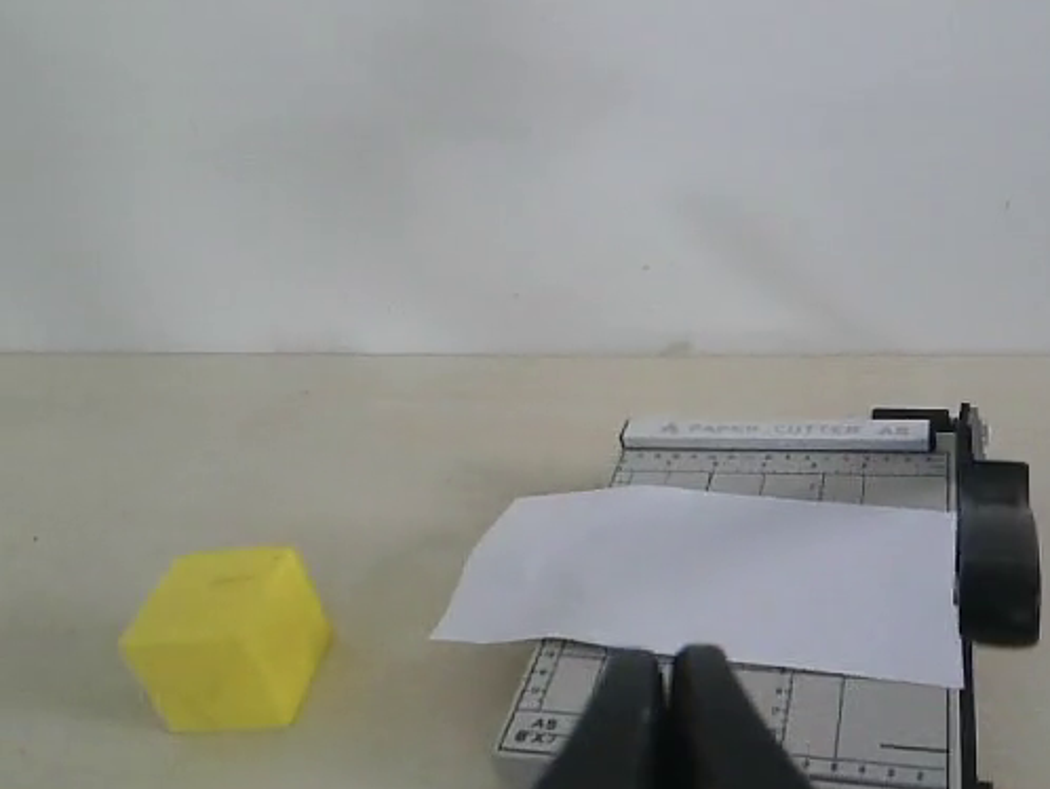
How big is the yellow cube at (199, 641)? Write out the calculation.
True size ≈ 9.3 cm
Edge pixels: (121, 647), (329, 633)
Apparent size = √((329 - 121)² + (647 - 633)²) = 208 px
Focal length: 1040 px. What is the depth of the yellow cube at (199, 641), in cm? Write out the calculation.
Depth = focal length · true size / apparent size = 1040 · 9.3 / 208 = 46.5 cm
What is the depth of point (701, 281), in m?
0.68
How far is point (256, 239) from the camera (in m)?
0.75
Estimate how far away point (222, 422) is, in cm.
74.2
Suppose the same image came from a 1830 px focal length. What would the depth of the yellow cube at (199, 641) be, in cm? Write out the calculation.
Depth = focal length · true size / apparent size = 1830 · 9.3 / 208 = 81.8 cm
